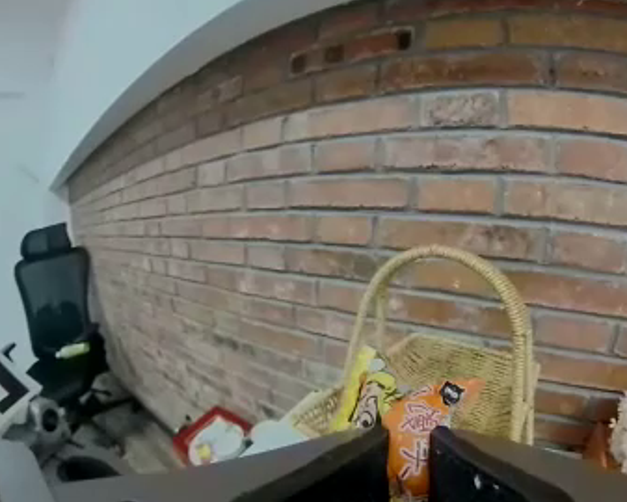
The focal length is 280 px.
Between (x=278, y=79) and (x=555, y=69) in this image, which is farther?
(x=278, y=79)

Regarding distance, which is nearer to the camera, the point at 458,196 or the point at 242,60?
the point at 458,196

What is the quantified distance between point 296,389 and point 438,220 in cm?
48.6

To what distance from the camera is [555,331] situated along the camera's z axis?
0.271m

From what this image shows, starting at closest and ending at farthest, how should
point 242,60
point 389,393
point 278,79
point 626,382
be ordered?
point 389,393, point 626,382, point 278,79, point 242,60

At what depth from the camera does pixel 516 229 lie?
0.977 feet

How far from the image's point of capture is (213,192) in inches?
26.85

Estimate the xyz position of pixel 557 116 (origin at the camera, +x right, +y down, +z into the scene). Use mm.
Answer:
(281, -184, 249)

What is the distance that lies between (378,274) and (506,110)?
283mm

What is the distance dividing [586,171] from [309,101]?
0.438m

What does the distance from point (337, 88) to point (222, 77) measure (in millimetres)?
330

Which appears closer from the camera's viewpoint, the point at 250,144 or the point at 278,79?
the point at 278,79

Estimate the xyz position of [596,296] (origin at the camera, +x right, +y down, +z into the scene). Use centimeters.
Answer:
(35.1, 4.8, 23.4)

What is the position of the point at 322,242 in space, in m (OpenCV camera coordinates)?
(0.015, -0.015, 0.498)

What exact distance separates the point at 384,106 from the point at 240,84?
346 mm

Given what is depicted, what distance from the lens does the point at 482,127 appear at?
0.311 m

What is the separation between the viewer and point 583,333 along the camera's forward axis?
0.806ft

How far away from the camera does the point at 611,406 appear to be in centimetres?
21.3

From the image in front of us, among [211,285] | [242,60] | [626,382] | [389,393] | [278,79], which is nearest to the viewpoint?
[389,393]

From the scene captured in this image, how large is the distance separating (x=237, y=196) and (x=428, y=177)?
41.0cm

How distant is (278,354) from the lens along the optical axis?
0.623 metres

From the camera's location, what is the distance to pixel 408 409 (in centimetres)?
9.8

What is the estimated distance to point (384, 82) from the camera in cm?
39.0
